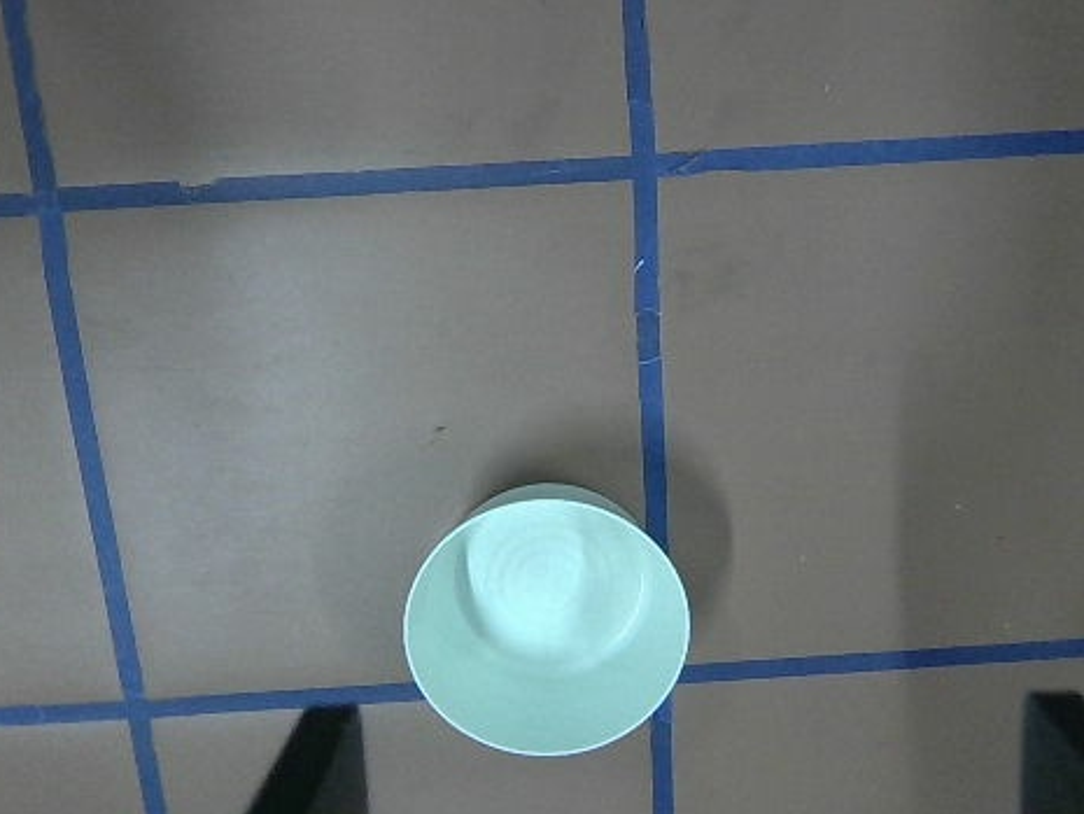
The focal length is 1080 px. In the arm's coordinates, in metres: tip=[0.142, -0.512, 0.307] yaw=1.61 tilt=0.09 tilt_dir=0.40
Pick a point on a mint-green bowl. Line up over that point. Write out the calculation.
Mint-green bowl: at (546, 616)
Going straight down, the gripper lands at: (612, 326)
Offset right in the image ≈ -0.033 m
Offset up in the image ≈ -0.136 m
Image right, in the arm's axes = (cos(yaw), sin(yaw)) = (cos(1.61), sin(1.61)) = (-0.039, 0.999)
Image up, in the arm's axes = (-sin(yaw), cos(yaw)) = (-0.999, -0.039)
Move = offset right * image right + offset up * image up = -0.033 * (-0.039, 0.999) + (-0.136) * (-0.999, -0.039) = (0.137, -0.028) m
New position = tip + move = (0.142, -0.512) + (0.137, -0.028) = (0.279, -0.540) m
Length of the move = sqrt(0.137^2 + (-0.028)^2) = 0.140 m
Lined up before moving (within 0.02 m)? 0.140 >= 0.02, so no
